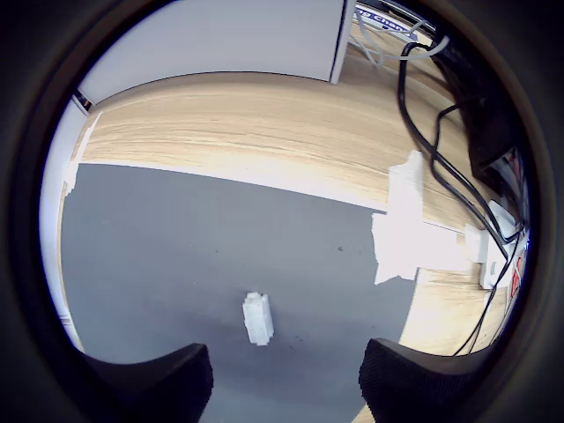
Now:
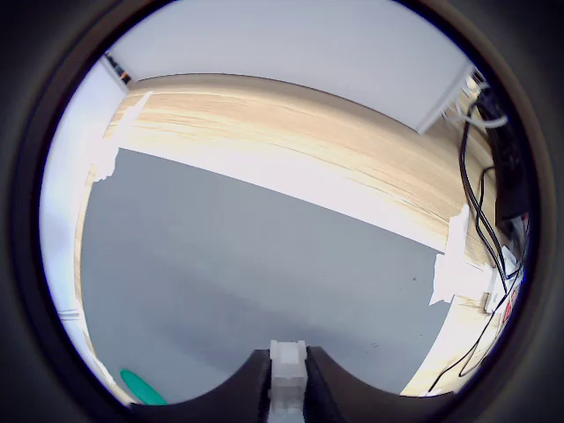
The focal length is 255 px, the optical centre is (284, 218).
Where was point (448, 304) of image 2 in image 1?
[412, 281]
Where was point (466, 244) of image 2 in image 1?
[424, 199]
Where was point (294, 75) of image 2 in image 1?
[196, 65]
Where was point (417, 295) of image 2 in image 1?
[351, 269]
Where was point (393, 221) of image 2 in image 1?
[298, 180]
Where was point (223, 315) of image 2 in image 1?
[143, 297]
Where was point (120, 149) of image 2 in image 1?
[79, 164]
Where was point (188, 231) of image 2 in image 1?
[115, 221]
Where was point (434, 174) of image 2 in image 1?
[358, 121]
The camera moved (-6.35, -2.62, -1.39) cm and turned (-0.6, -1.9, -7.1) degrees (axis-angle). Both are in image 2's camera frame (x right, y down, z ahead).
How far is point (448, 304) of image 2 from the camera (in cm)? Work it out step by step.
Same point in image 1: (412, 281)
Lens distortion: too large to triangulate
Estimated depth: about 15.5 cm
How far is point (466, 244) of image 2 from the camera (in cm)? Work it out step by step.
Same point in image 1: (424, 199)
Lens distortion: too large to triangulate
Estimated depth: about 16.1 cm
